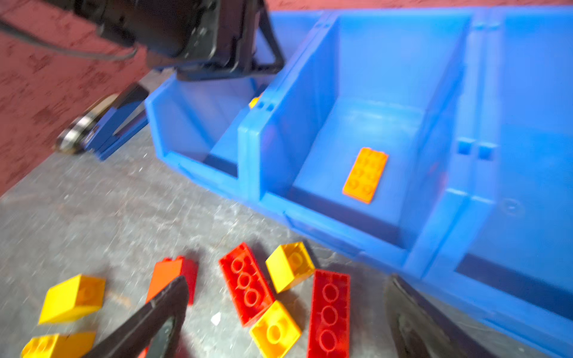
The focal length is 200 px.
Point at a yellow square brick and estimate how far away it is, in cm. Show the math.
Pixel: (74, 299)
Edges: (63, 282), (79, 318)
Span in the image = sqrt((79 - 63)^2 + (318 - 282)^2) = 39 px
Actual span ≈ 4.3 cm
Distance from the camera = focal length * actual span / span in the image = 200 * 4.3 / 39 = 22.1 cm
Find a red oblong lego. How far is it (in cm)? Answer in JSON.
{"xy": [249, 290], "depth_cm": 19.3}
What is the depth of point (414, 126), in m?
0.268
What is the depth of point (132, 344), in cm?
6.2
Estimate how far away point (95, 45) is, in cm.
47.7
